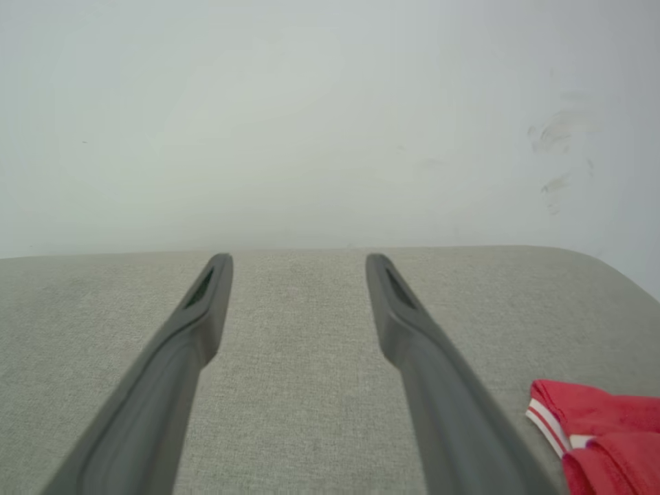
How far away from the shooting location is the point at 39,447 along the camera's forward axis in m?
0.23

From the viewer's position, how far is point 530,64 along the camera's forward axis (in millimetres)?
521

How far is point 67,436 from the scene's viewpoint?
0.23 meters

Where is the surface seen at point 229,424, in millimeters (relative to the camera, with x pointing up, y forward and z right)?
(-133, 244, -75)

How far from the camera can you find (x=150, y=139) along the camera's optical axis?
593mm

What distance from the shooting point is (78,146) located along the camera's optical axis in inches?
23.82

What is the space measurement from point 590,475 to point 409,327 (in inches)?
7.99

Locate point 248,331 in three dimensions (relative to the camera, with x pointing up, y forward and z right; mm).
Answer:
(-83, 328, -81)

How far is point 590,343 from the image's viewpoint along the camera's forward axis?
12.47 inches

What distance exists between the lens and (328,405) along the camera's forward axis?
0.848 ft

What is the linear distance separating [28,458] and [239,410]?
0.16 metres

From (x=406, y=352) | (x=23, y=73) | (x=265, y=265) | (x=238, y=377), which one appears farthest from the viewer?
(x=23, y=73)

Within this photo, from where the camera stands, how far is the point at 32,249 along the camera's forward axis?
73.6 cm

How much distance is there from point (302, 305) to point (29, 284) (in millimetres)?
412

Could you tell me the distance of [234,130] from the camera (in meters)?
0.58

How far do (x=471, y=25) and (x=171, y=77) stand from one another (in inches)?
18.86

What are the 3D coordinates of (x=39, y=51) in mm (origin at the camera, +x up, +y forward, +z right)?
(350, 524, -515)

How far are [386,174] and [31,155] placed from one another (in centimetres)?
71.8

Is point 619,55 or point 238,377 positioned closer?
point 238,377

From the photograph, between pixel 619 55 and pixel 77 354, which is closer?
pixel 77 354

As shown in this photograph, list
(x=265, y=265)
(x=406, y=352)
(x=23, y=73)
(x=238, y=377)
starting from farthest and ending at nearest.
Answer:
1. (x=23, y=73)
2. (x=265, y=265)
3. (x=238, y=377)
4. (x=406, y=352)

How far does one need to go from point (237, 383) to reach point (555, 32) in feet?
2.06

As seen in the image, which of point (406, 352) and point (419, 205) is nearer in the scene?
point (406, 352)
